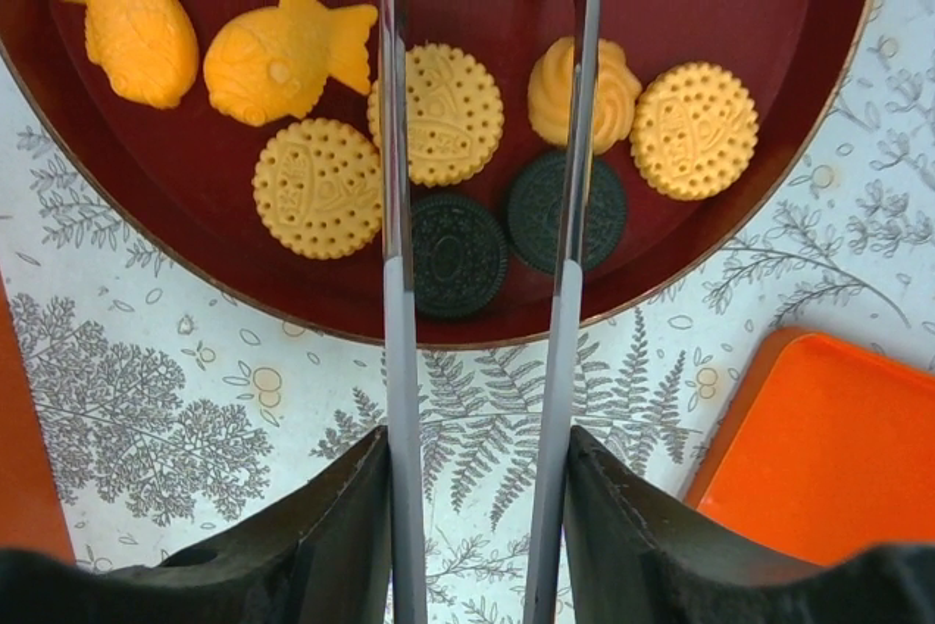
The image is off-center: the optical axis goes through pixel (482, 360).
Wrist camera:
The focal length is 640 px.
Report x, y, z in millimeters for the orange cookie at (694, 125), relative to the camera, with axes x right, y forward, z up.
(78, 233, 86)
